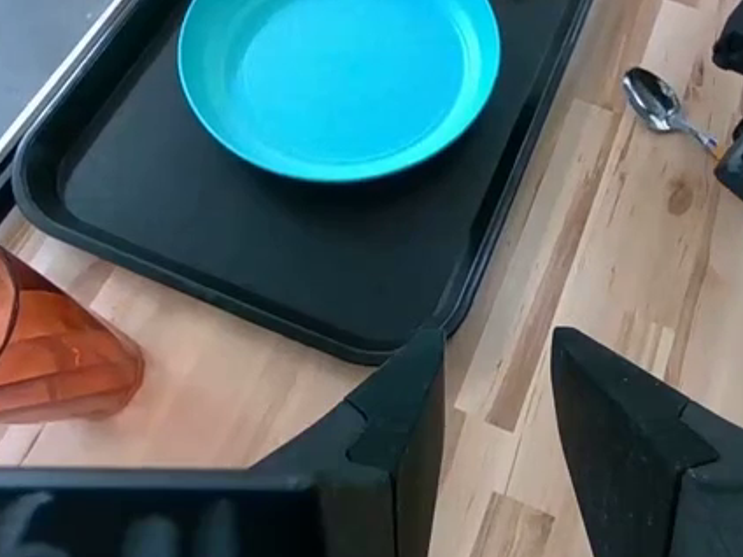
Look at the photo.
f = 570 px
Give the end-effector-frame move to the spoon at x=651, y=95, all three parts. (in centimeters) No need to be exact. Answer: right by 16 centimeters, up by 2 centimeters and forward by 40 centimeters
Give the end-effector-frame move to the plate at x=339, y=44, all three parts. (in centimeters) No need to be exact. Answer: left by 11 centimeters, up by 6 centimeters and forward by 42 centimeters
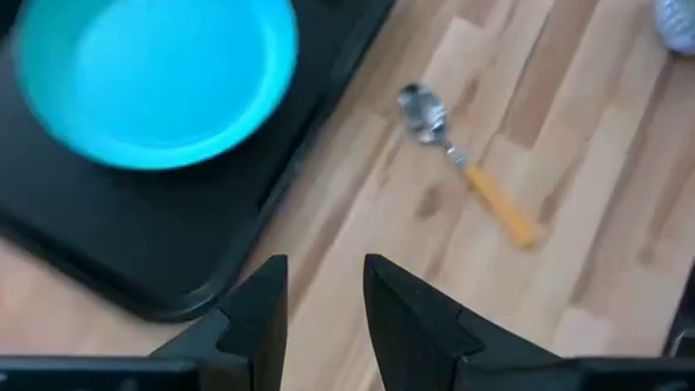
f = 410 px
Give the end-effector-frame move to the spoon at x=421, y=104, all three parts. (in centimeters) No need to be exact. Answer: right by 12 centimeters, up by 1 centimeter and forward by 33 centimeters
